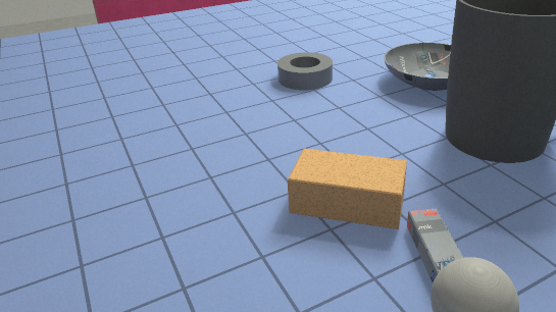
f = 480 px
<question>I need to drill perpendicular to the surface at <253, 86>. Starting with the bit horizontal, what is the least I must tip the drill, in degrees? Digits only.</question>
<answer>90</answer>
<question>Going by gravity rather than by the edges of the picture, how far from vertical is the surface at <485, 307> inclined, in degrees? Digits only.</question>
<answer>41</answer>
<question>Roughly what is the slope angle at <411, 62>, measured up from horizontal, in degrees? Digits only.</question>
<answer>35</answer>
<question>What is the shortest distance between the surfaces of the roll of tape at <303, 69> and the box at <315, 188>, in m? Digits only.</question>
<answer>0.16</answer>
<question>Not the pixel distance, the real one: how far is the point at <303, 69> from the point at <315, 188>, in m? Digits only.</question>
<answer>0.21</answer>
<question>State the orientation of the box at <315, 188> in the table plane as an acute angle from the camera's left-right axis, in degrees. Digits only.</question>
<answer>18</answer>
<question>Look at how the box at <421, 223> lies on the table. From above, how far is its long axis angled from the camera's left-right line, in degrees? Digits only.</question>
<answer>86</answer>
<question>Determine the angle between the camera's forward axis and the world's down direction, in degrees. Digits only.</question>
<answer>58</answer>
